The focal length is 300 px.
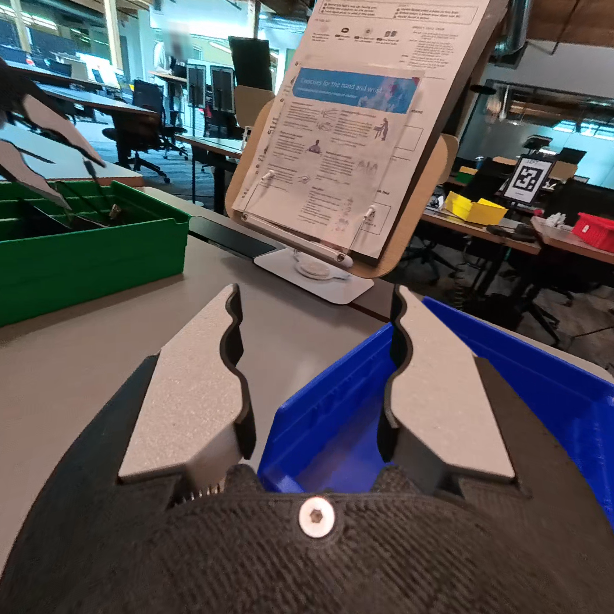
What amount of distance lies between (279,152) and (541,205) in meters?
2.824

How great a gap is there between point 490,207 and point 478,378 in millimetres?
1800

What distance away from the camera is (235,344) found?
10.5 cm

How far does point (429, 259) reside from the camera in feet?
8.990

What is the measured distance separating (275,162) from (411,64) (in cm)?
25.3

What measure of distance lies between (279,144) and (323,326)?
12.78 inches

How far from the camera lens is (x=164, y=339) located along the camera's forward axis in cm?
37.9

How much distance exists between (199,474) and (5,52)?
6.893 metres

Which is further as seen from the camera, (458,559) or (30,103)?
(30,103)

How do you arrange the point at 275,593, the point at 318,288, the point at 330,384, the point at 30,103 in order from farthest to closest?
the point at 318,288, the point at 30,103, the point at 330,384, the point at 275,593

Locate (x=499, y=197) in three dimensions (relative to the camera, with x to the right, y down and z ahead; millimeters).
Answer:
(1520, -856, 2296)

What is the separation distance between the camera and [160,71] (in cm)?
481.8

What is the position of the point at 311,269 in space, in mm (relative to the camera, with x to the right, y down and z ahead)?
(11, -78, 622)

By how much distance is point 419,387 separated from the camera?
0.077m

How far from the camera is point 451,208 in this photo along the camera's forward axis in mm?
1719

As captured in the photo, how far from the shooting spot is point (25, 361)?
0.315 metres

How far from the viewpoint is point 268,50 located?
5.457ft

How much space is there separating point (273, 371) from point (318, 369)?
57 millimetres

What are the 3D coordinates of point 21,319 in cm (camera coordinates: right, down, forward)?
(-33.0, 1.5, 35.5)

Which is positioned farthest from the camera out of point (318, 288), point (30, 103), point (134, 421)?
point (318, 288)

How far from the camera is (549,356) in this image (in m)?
0.324

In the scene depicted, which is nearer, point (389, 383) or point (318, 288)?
point (389, 383)
